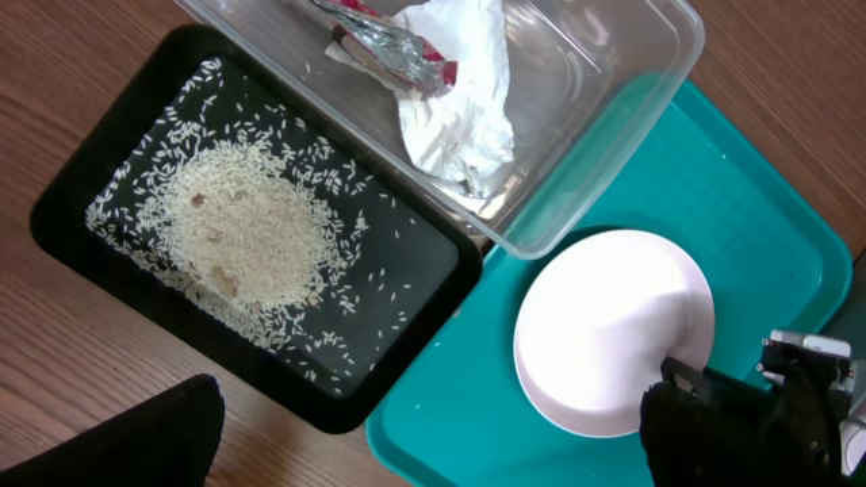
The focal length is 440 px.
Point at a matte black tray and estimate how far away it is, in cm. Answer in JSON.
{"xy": [413, 257], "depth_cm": 36.4}
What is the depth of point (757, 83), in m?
0.39
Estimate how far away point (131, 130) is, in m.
0.32
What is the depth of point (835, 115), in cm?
40.3
